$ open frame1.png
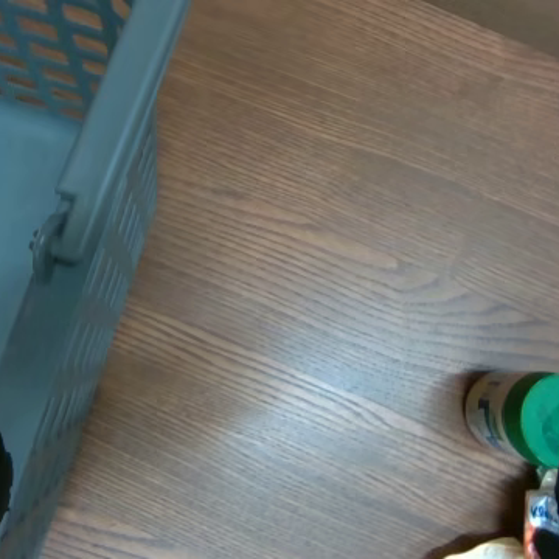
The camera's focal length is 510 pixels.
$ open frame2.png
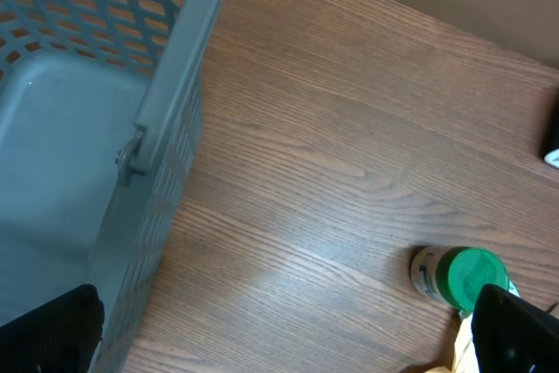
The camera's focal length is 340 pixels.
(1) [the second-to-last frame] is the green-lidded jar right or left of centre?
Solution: right
